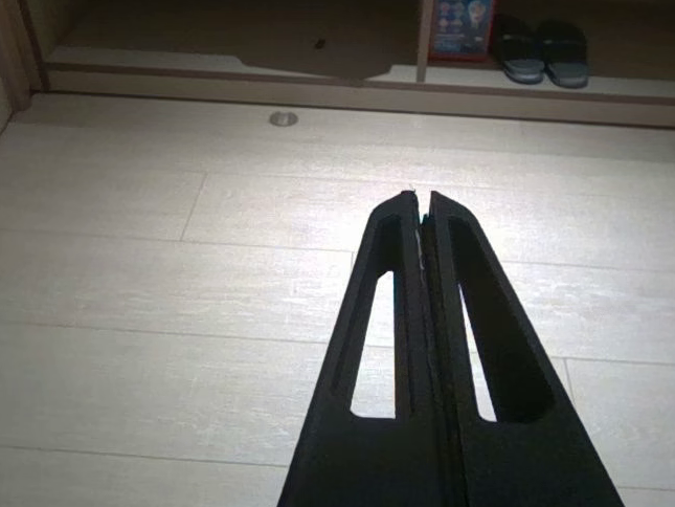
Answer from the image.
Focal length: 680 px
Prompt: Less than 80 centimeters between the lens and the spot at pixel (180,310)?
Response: no

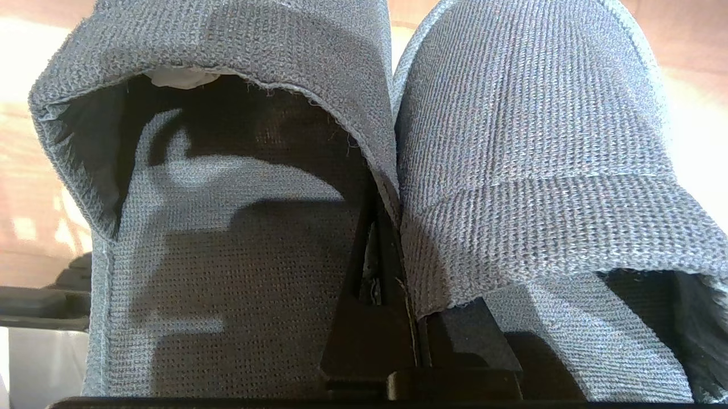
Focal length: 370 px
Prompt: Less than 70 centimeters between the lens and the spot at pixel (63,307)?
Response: yes

